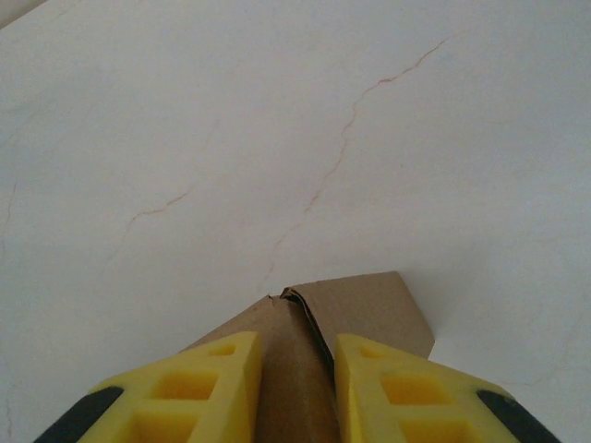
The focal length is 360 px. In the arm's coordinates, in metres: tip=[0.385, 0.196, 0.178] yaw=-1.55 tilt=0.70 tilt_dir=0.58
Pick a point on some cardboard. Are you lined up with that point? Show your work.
Cardboard: pixel (298, 323)
Spot straight below the gripper: (298, 351)
Error right in the picture ≈ -0.001 m
Error up in the picture ≈ 0.007 m
Picture right, in the arm's axes = (cos(yaw), sin(yaw)) = (cos(-1.55), sin(-1.55)) = (0.021, -1.000)
Picture up, in the arm's axes = (-sin(yaw), cos(yaw)) = (1.000, 0.021)
Move = error right * picture right + error up * picture up = -0.001 * (0.021, -1.000) + 0.007 * (1.000, 0.021) = (0.007, 0.001) m
New position = tip + move = (0.385, 0.196) + (0.007, 0.001) = (0.392, 0.197) m
Length of the move = sqrt(0.007^2 + 0.001^2) = 0.007 m
Lined up (within 0.02 m)? 0.007 < 0.02, so yes
